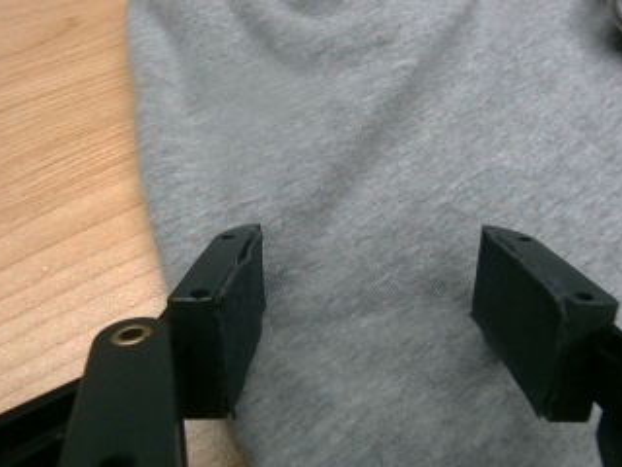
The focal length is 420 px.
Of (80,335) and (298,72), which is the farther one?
(298,72)

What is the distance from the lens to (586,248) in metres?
0.111

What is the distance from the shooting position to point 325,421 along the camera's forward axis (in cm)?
8.0

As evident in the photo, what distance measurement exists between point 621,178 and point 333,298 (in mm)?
98

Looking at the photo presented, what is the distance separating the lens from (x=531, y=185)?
12.2 centimetres

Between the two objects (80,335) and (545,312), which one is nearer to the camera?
(545,312)

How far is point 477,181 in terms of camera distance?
0.404 ft

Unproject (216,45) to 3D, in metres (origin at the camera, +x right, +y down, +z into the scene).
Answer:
(-0.034, -0.068, 0.154)

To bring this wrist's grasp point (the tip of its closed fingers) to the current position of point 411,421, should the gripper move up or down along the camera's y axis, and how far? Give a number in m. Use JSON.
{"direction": "down", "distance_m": 0.028}

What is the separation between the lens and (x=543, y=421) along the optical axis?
78 mm

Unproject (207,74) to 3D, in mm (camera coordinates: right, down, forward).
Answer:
(-36, -55, 147)

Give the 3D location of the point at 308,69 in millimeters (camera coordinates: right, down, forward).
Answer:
(-1, -57, 146)

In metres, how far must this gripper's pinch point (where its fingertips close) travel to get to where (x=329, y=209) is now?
0.018

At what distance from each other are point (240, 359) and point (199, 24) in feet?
0.443

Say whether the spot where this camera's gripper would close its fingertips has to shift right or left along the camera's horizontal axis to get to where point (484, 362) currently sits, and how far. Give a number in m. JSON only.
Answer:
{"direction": "right", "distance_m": 0.021}

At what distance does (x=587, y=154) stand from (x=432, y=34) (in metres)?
0.070

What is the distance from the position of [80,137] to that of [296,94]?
0.240 ft

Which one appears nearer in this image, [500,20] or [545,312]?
[545,312]

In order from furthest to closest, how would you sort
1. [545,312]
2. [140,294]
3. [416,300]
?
[140,294] > [416,300] > [545,312]

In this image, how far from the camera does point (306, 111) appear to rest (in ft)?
0.449

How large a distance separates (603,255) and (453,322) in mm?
54

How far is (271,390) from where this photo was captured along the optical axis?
0.084 meters

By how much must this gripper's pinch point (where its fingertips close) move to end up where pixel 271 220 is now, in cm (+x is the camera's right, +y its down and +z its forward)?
(-2.5, -1.1, 0.3)

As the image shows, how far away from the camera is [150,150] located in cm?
13.1

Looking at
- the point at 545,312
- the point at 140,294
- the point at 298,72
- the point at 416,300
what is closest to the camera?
the point at 545,312

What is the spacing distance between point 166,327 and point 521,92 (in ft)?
0.448

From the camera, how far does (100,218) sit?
126 millimetres
